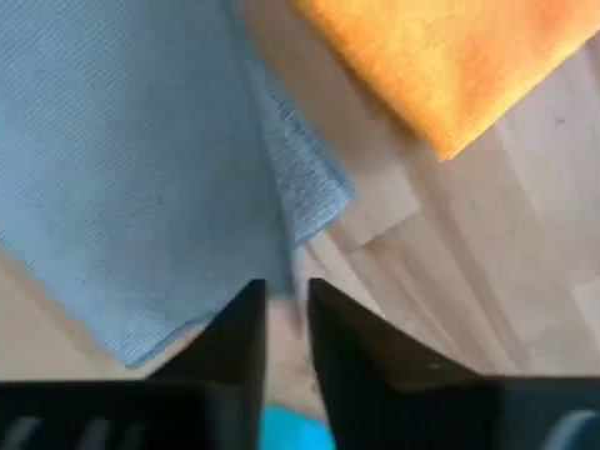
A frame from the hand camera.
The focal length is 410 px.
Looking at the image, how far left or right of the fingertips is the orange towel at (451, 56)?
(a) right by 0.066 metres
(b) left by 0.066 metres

a

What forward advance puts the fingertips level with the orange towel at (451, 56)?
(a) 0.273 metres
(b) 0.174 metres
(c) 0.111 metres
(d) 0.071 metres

d

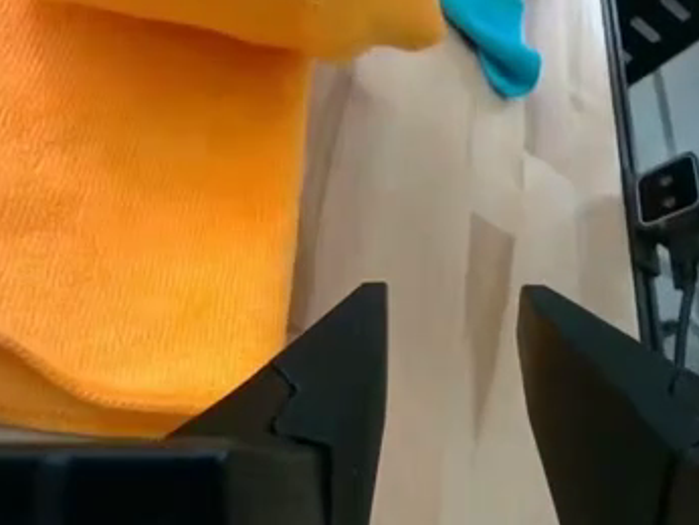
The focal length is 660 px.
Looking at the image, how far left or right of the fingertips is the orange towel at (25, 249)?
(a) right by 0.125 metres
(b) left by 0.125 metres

b

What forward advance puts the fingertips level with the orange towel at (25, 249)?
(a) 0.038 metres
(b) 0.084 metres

b

